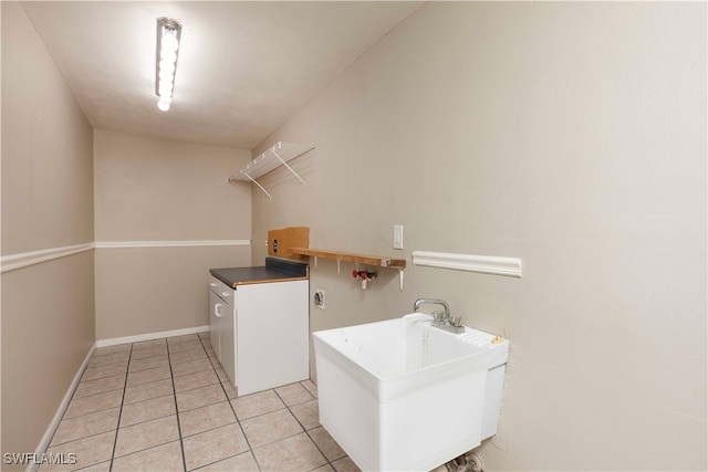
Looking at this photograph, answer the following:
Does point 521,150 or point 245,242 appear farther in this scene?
point 245,242

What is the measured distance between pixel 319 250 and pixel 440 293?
1.20m

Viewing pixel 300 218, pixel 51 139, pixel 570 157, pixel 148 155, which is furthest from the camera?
pixel 148 155

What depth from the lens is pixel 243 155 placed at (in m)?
4.18

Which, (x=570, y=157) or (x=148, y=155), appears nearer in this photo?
(x=570, y=157)

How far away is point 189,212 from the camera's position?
3877 millimetres

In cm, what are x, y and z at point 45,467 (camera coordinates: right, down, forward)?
(-158, 119, 167)

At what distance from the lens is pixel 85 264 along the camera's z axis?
9.73ft

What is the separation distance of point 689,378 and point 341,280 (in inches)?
68.7

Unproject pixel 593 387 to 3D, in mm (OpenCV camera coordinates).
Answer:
(717, 454, 973)

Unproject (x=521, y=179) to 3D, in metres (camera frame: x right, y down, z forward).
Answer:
(0.60, -0.20, 1.16)

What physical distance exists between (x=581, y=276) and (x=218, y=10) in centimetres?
194

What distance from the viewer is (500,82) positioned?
48.5 inches

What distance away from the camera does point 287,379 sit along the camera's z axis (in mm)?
2594

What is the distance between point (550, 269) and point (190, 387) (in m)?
2.65

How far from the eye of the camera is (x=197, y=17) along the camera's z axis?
1639 mm

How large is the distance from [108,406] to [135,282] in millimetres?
1652

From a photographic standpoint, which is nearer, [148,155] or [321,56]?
[321,56]

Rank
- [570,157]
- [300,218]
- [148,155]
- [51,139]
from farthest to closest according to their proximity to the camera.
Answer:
[148,155], [300,218], [51,139], [570,157]

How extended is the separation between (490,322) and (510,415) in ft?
1.12

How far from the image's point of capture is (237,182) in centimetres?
414

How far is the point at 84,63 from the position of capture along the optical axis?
6.77ft

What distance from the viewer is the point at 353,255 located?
1.87 metres
